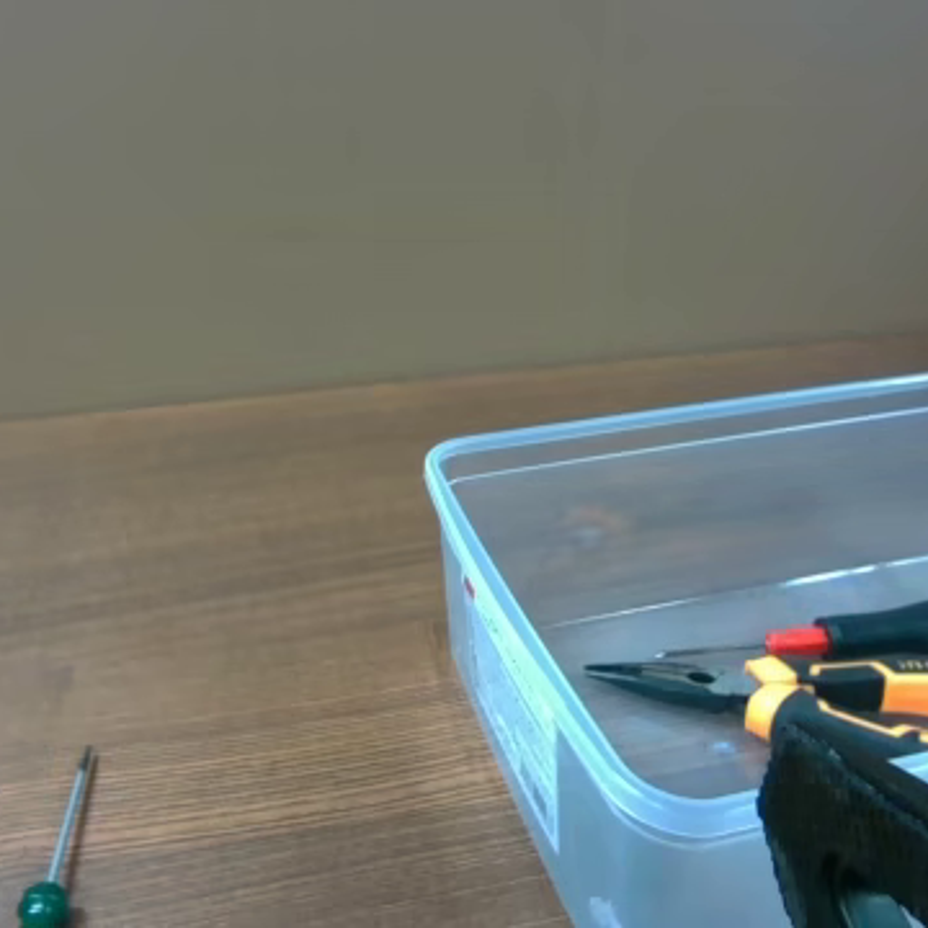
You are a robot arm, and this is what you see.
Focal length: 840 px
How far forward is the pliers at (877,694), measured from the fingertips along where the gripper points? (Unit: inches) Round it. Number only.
7
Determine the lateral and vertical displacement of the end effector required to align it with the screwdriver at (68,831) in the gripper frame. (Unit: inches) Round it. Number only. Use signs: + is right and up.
(-4, -7)
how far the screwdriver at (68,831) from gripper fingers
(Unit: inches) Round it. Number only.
10
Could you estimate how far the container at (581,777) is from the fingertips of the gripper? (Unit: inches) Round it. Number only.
5
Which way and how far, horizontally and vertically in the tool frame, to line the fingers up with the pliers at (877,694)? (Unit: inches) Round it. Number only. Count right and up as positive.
(7, -6)
